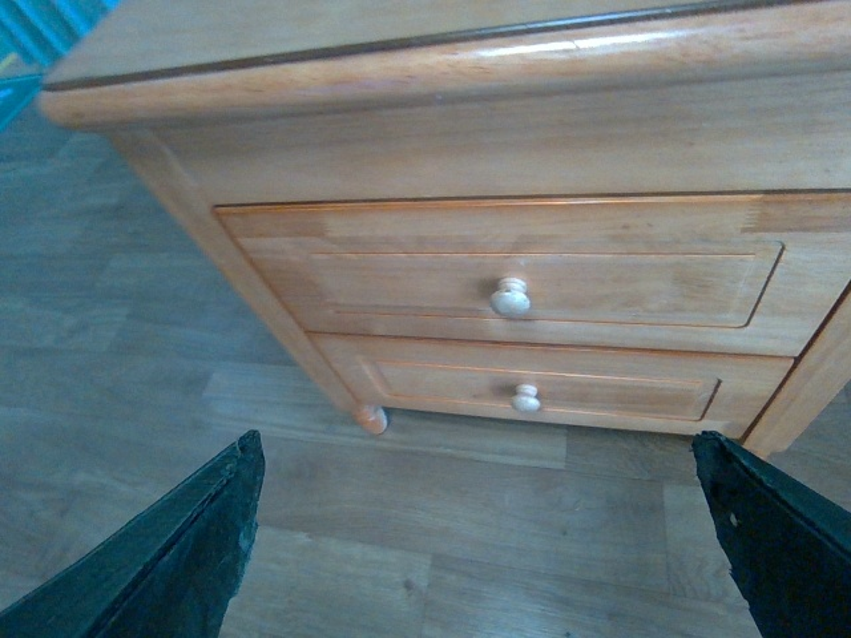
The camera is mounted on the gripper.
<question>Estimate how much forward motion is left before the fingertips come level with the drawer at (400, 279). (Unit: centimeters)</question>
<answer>25.5 centimeters</answer>
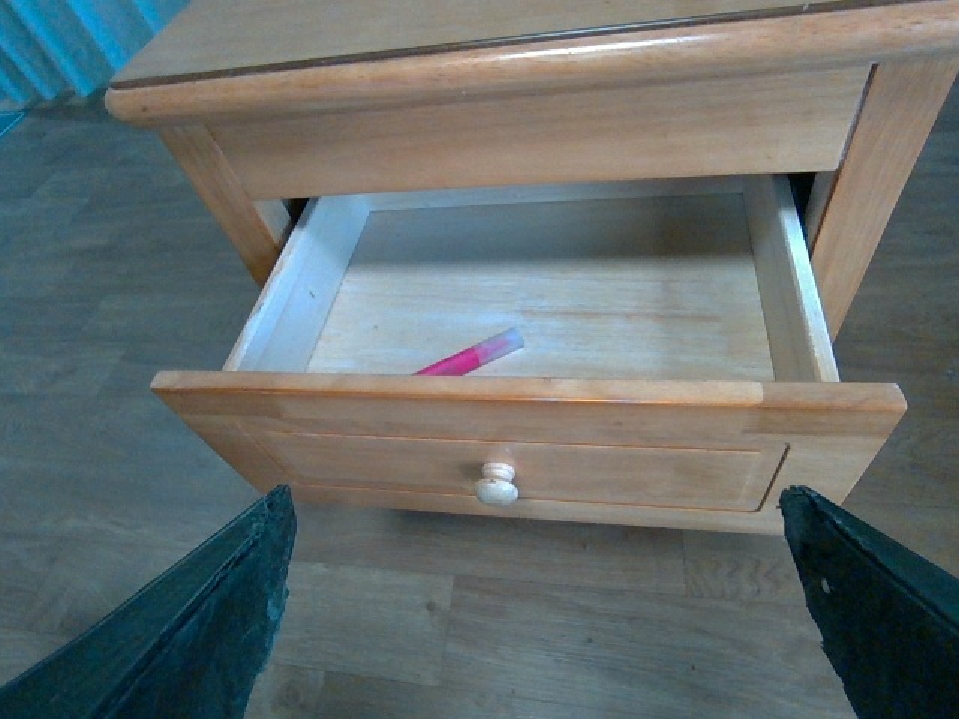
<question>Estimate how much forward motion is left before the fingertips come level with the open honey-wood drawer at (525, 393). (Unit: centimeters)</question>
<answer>15.5 centimeters</answer>
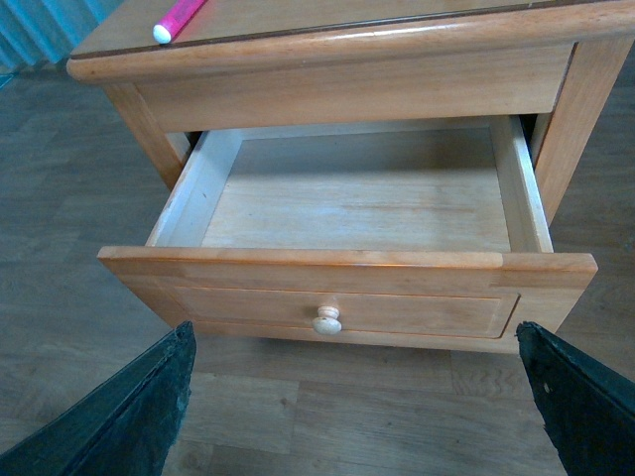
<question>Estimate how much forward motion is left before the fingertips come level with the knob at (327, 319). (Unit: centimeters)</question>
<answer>17.0 centimeters</answer>
